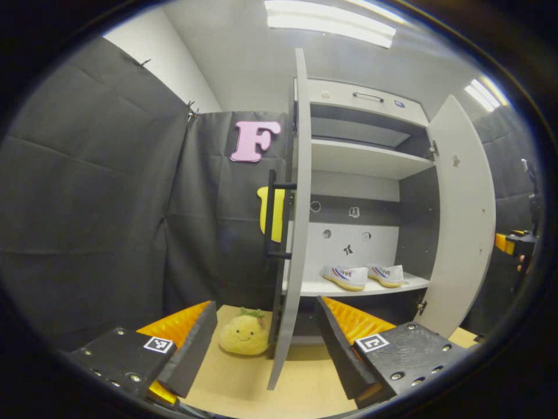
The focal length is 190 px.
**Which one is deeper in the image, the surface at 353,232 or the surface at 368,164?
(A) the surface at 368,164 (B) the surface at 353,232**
(B) the surface at 353,232

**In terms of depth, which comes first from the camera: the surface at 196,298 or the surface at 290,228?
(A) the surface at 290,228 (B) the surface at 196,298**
(A) the surface at 290,228

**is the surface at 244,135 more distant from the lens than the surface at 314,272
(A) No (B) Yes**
(B) Yes

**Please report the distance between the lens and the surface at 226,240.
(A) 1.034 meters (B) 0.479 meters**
(A) 1.034 meters

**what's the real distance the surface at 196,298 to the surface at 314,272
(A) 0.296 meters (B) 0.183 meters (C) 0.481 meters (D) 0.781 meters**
(D) 0.781 meters

